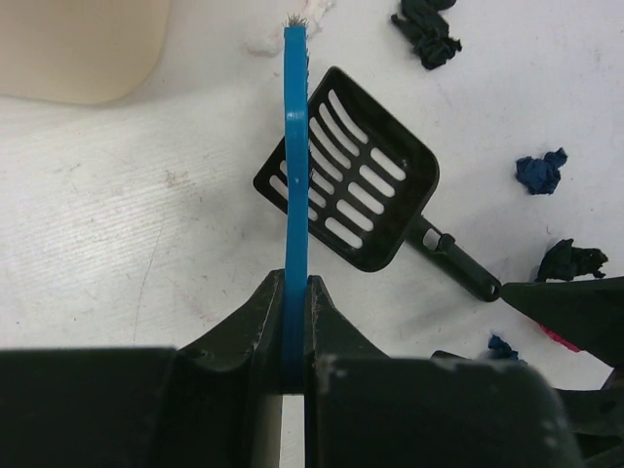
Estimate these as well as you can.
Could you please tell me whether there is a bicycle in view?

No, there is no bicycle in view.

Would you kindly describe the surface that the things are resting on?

They are resting on a pale, whitish flat surface.

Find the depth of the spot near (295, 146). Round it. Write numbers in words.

five inches

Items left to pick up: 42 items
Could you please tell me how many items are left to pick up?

There are 42 items left to pick up.

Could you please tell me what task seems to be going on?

Possibly picking up a slotted scoop

